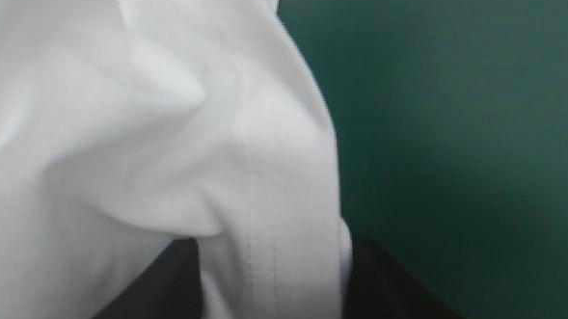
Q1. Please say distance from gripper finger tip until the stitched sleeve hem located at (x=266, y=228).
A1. 0.013 meters

